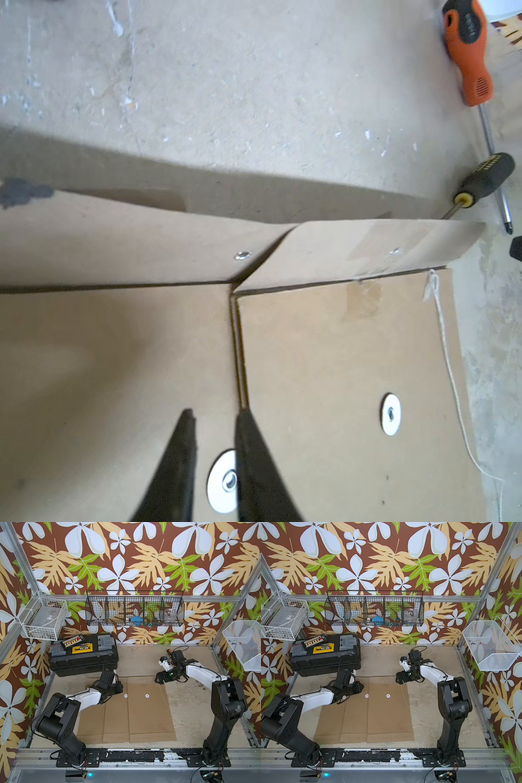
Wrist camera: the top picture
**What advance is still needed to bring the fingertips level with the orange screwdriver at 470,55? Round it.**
The orange screwdriver at 470,55 is 12 in ahead.

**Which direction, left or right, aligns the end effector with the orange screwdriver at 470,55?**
The orange screwdriver at 470,55? right.

